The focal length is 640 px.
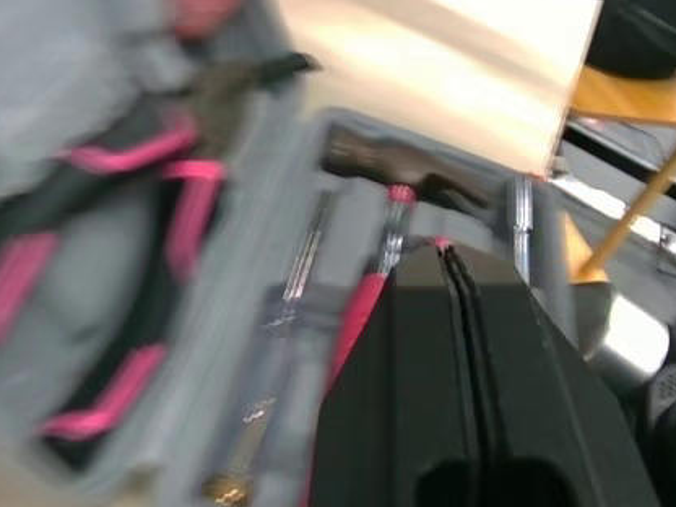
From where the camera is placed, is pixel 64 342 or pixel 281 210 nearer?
pixel 64 342

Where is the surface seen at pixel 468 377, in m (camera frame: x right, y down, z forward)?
(0.014, 0.013, 0.066)

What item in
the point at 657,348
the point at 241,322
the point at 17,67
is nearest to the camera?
the point at 17,67

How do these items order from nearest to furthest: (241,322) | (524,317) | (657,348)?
(524,317) < (241,322) < (657,348)

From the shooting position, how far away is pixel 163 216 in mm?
192

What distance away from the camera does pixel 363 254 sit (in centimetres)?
23.9

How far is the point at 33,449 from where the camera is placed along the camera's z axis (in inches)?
6.02

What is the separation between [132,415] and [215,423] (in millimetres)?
22

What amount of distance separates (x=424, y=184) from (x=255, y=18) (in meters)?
0.099

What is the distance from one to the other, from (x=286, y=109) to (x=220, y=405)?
0.464 ft

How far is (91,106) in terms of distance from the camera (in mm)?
174

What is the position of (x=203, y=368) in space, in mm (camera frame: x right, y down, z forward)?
(-38, 33, 190)

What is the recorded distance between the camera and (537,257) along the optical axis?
0.256m

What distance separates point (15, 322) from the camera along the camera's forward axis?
0.151 m

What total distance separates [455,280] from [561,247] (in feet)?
0.651

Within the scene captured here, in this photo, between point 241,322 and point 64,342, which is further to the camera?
point 241,322

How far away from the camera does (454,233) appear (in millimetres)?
262

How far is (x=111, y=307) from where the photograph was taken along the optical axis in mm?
176

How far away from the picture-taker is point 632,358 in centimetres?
31.7

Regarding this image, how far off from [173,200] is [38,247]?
52 millimetres

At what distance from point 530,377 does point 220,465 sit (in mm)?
131

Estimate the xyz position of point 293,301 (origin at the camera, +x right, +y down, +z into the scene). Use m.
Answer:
(-0.014, 0.015, 0.214)

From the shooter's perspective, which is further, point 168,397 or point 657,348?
point 657,348
